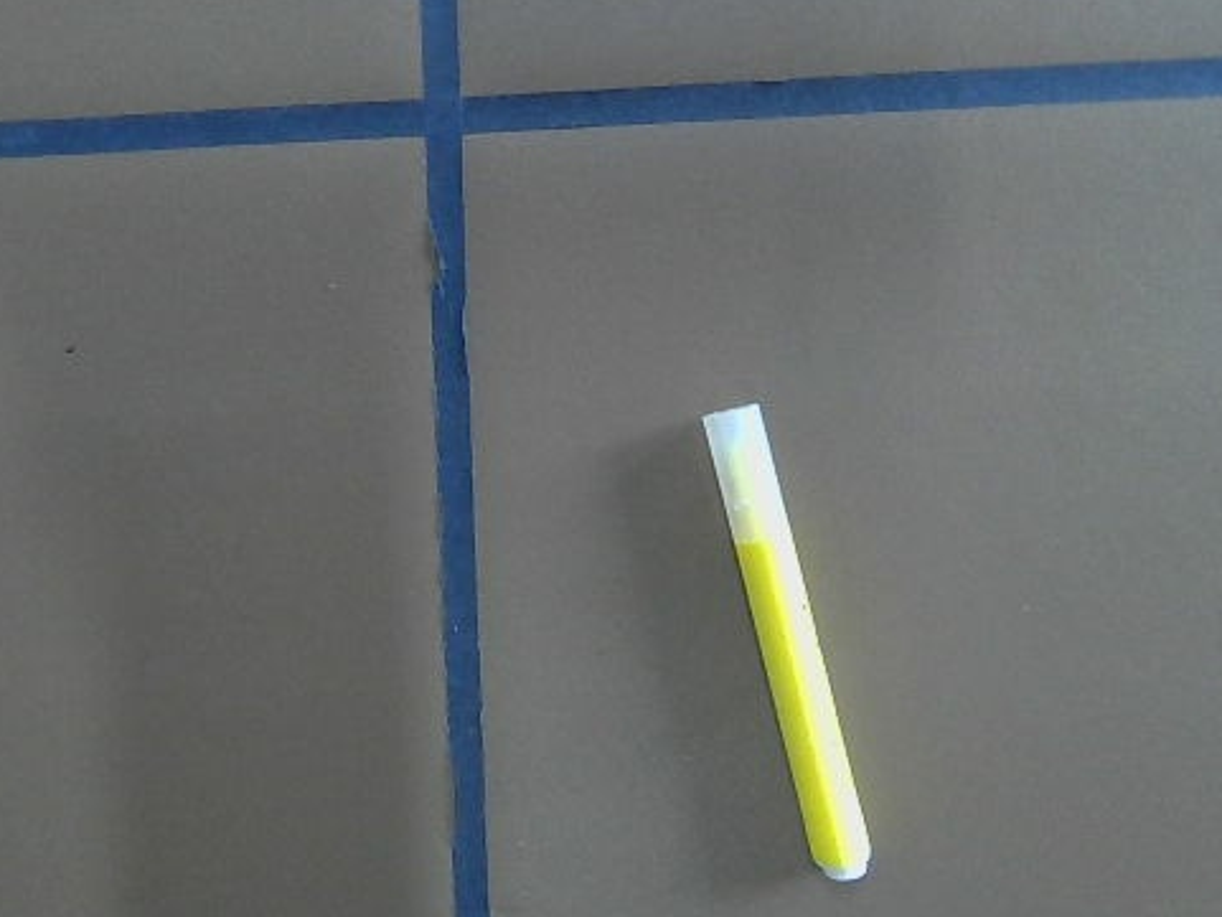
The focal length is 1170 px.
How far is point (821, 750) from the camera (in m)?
0.321
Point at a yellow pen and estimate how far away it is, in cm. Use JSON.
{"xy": [786, 646], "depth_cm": 32.0}
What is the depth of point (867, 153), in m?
0.318
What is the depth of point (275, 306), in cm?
33.0
